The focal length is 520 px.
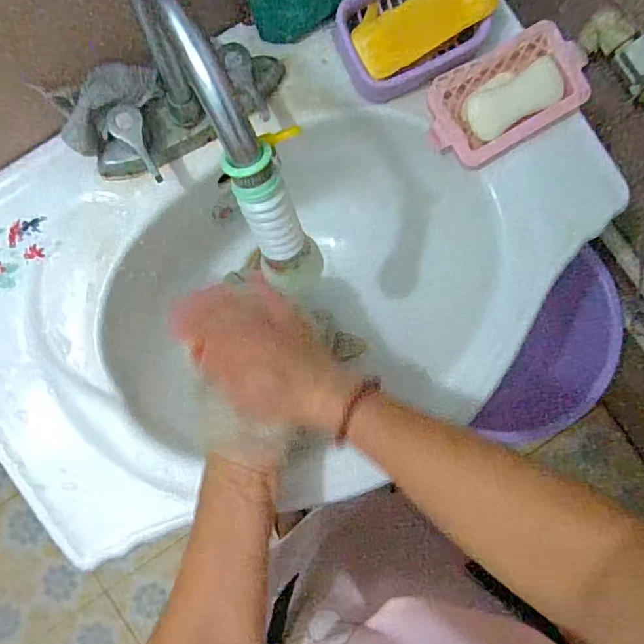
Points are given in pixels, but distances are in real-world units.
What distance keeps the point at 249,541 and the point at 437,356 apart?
0.833ft

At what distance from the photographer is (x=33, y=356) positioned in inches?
17.81

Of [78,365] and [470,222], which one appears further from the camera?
[470,222]

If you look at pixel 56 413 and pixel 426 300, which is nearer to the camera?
pixel 56 413

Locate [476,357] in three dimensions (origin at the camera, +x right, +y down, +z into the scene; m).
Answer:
(0.142, 0.033, 0.484)

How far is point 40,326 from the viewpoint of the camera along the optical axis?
17.90 inches

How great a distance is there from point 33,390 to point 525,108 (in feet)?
1.63

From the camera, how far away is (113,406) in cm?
46.0

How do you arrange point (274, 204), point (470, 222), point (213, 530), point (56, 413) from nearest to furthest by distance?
1. point (274, 204)
2. point (213, 530)
3. point (56, 413)
4. point (470, 222)

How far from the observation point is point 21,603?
1141mm

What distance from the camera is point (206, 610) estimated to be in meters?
0.32

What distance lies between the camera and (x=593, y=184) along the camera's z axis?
0.48m

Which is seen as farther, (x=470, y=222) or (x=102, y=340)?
(x=470, y=222)

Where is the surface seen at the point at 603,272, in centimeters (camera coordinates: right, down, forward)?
(45.8, -8.1, 86.5)

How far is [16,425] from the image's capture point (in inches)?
17.24

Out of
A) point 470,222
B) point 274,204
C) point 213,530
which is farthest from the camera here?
point 470,222

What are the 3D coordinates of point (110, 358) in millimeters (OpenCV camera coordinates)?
(-190, 32, 463)

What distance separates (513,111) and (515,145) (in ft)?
0.10

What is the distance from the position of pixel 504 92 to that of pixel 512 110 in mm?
17

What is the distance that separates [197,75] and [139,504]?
14.01 inches

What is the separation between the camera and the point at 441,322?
1.715 ft

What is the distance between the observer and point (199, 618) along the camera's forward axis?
31.6 centimetres

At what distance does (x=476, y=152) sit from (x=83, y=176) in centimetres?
34.8
